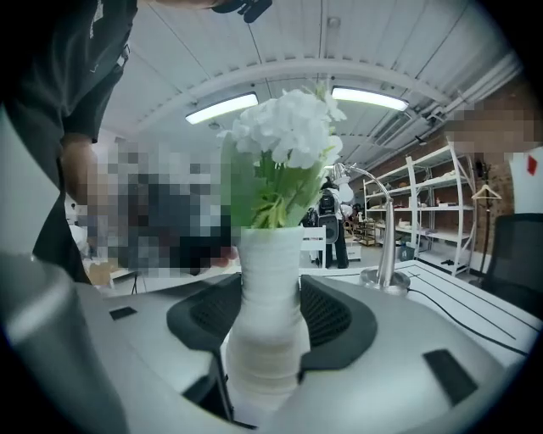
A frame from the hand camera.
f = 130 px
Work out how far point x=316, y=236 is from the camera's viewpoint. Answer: approx. 47.5 in
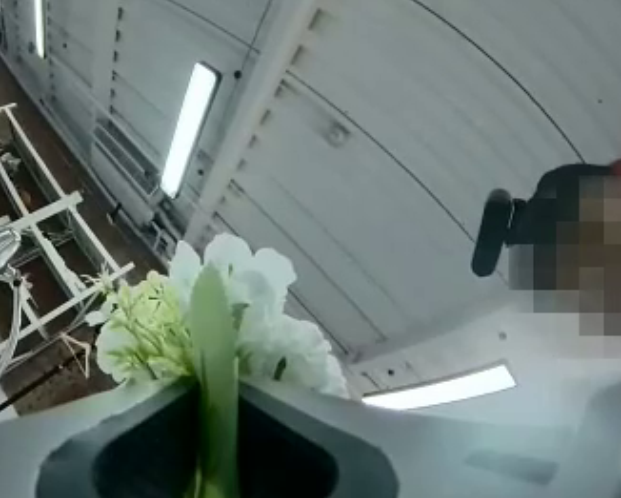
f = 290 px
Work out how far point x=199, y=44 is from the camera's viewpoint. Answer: approx. 70.1 in
